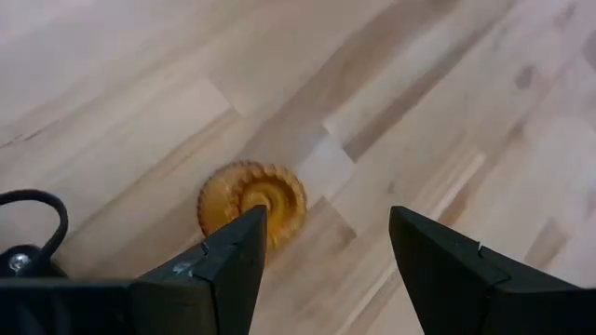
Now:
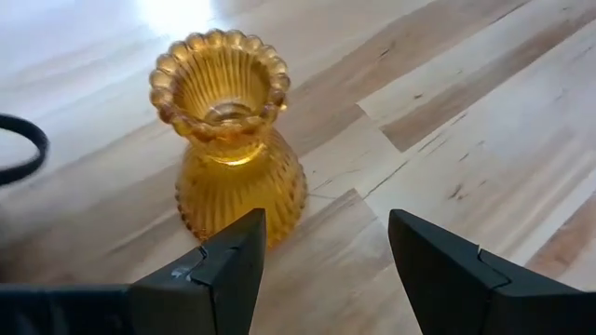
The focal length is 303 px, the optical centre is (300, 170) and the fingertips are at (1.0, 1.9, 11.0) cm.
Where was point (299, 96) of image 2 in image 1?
[275, 125]
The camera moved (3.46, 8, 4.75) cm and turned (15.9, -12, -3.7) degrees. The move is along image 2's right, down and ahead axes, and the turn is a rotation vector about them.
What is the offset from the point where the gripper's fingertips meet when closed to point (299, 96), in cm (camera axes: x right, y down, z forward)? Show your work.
Same point in image 1: (275, 125)
Lens distortion: small
With the camera's turn undone = (275, 125) rotated by (-15.9, 12, 3.7) degrees = (339, 210)
Disparity in y = 210 - 96 = 114 px
Pixels from centre = 210 - 170 = 40 px
Depth = (focal length * move down - pixels from centre * move ahead) / disparity = (303 * 8 - 40 * 4.75) / 114 = (2424 - 190) / 114 = 2234 / 114 = 19.6 cm
Right of the camera = (x - centre x) * depth / focal length = (299 - 300) * 19.6 / 303 = -0.1 cm
Down from the camera = (y - centre y) * depth / focal length = (96 - 170) * 19.6 / 303 = -4.8 cm
From the fingertips = (right, down, depth) - fingertips = (-0.1, -4.8, 19.6) - (1.0, 1.9, 11.0) = (-1.1, -6.7, 8.6) cm
Is that point where the fingertips would close? no
